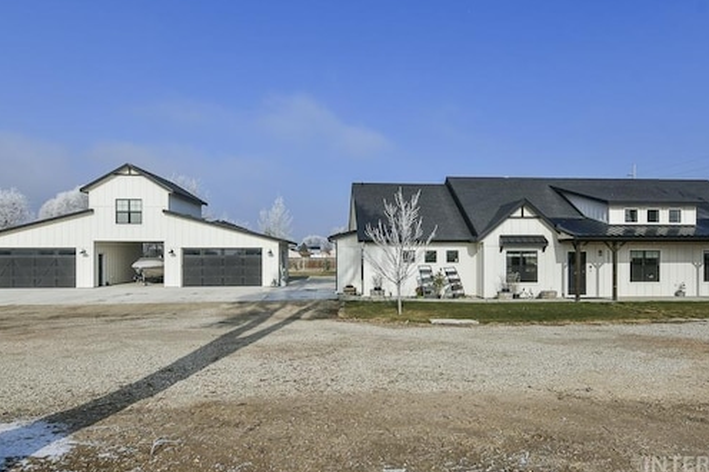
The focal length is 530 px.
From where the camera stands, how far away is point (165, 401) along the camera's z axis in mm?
7354

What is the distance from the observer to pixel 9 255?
32688 mm

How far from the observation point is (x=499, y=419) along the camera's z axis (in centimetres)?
634

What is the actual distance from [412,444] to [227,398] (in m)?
3.05

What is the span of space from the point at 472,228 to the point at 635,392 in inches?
794

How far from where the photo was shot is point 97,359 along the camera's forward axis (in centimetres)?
1042

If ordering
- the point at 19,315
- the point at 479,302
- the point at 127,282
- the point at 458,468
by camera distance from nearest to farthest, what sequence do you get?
the point at 458,468 → the point at 19,315 → the point at 479,302 → the point at 127,282

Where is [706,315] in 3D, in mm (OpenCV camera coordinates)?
(12277, 2765, 17679)

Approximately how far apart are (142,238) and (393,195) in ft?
52.0

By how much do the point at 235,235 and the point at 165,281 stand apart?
5029 mm

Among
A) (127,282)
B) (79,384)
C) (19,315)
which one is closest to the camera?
(79,384)

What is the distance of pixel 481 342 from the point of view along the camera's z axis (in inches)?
492

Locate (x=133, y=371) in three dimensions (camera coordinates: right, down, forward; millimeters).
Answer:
(-3787, 2333, 9281)

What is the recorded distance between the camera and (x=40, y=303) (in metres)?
23.2

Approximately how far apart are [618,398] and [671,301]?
60.2 ft

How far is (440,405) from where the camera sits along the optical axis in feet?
23.0

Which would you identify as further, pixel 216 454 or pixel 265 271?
pixel 265 271

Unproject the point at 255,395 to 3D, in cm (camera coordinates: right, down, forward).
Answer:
(-141, 228, 758)

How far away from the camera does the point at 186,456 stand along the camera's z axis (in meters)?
5.27

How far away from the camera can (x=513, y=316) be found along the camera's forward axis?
57.7 feet

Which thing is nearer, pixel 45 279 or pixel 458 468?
pixel 458 468

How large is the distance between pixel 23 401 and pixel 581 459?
712 cm

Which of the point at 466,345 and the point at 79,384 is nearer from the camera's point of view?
the point at 79,384
